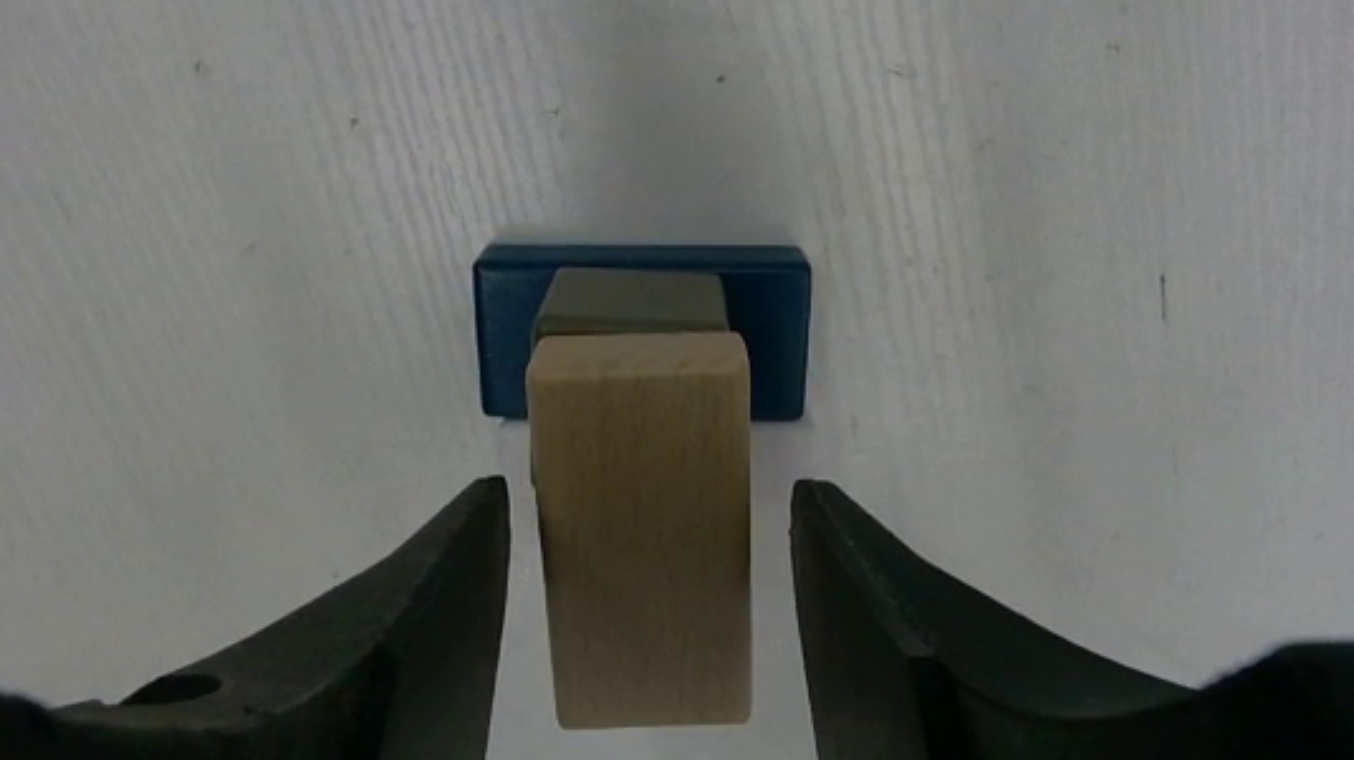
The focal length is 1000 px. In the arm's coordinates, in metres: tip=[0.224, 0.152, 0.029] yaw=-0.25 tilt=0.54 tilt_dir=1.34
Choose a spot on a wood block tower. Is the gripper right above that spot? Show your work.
Wood block tower: at (642, 496)
Where the gripper would land: (657, 478)
Error right in the image ≈ -0.002 m
Error up in the image ≈ 0.003 m
Image right, in the arm's axes = (cos(yaw), sin(yaw)) = (cos(-0.25), sin(-0.25)) = (0.969, -0.247)
Image up, in the arm's axes = (-sin(yaw), cos(yaw)) = (0.247, 0.969)
Move = error right · image right + error up · image up = -0.002 · (0.969, -0.247) + 0.003 · (0.247, 0.969) = (-0.001, 0.003) m
New position = tip + move = (0.224, 0.152) + (-0.001, 0.003) = (0.223, 0.155) m
Length of the move = √((-0.001)² + 0.003²) = 0.003 m
Lined up (within 0.02 m)? 0.003 < 0.02, so yes
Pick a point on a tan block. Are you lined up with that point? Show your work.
Tan block: at (642, 571)
Where the gripper would land: (657, 478)
Error right in the image ≈ -0.002 m
Error up in the image ≈ -0.009 m
Image right, in the arm's axes = (cos(yaw), sin(yaw)) = (cos(-0.25), sin(-0.25)) = (0.969, -0.247)
Image up, in the arm's axes = (-sin(yaw), cos(yaw)) = (0.247, 0.969)
Move = error right · image right + error up · image up = -0.002 · (0.969, -0.247) + (-0.009) · (0.247, 0.969) = (-0.004, -0.008) m
New position = tip + move = (0.224, 0.152) + (-0.004, -0.008) = (0.220, 0.144) m
Length of the move = √((-0.004)² + (-0.008)²) = 0.009 m
Lined up (within 0.02 m)? 0.009 < 0.02, so yes
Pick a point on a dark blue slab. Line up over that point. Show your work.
Dark blue slab: at (769, 332)
Where the gripper would land: (657, 478)
Error right in the image ≈ 0.019 m
Error up in the image ≈ 0.013 m
Image right, in the arm's axes = (cos(yaw), sin(yaw)) = (cos(-0.25), sin(-0.25)) = (0.969, -0.247)
Image up, in the arm's axes = (-sin(yaw), cos(yaw)) = (0.247, 0.969)
Move = error right · image right + error up · image up = 0.019 · (0.969, -0.247) + 0.013 · (0.247, 0.969) = (0.022, 0.008) m
New position = tip + move = (0.224, 0.152) + (0.022, 0.008) = (0.246, 0.160) m
Length of the move = √(0.022² + 0.008²) = 0.023 m
Lined up already (within 0.02 m)? 0.023 ≥ 0.02, so no
